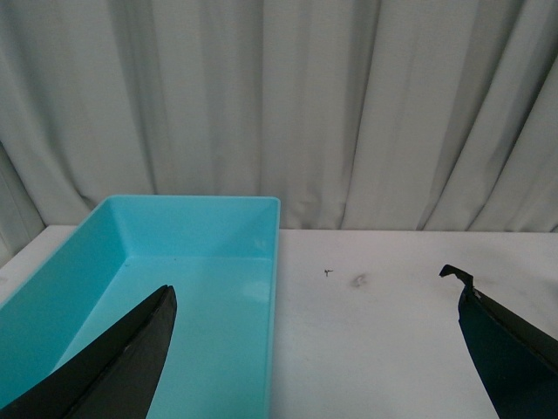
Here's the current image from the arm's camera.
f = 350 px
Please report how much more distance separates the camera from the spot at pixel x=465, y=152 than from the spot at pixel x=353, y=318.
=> About 2.5 in
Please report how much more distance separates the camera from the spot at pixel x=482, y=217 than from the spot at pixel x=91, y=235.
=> About 5.6 in
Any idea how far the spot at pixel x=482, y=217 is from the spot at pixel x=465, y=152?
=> About 5.8 in
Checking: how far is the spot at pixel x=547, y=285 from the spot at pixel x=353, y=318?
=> About 11.6 in
